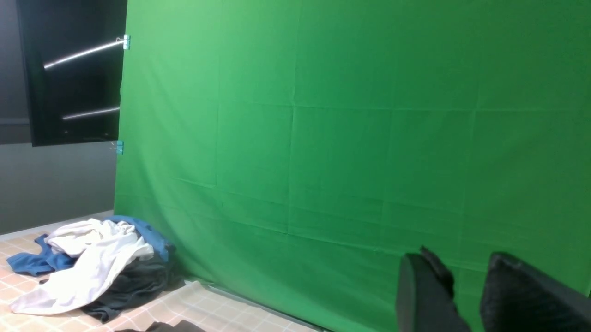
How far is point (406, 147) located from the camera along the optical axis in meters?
0.644

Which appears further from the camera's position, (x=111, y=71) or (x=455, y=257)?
(x=111, y=71)

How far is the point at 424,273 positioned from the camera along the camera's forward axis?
103mm

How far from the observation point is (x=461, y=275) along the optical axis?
633mm

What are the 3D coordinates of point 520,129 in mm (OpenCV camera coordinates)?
(310, -56, 578)

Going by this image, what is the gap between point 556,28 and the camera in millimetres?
548

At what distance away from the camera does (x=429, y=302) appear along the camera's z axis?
9.1 cm

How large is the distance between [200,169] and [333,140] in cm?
26.9

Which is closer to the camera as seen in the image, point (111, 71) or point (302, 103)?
point (302, 103)

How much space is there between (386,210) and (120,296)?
460 millimetres

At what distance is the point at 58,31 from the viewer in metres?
0.936

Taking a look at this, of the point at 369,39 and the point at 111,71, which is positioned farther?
the point at 111,71

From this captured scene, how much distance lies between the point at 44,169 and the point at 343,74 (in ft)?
3.845

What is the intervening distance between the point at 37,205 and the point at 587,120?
1497mm

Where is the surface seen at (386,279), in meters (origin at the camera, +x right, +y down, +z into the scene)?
(0.148, 0.177, 0.678)

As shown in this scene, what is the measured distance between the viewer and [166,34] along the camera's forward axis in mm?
795

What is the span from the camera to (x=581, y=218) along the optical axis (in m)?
0.558

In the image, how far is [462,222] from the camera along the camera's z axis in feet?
2.047

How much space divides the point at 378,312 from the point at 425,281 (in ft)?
2.082

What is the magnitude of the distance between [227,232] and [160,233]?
158 millimetres

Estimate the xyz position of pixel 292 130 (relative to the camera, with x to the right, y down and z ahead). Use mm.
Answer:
(-3, -68, 713)
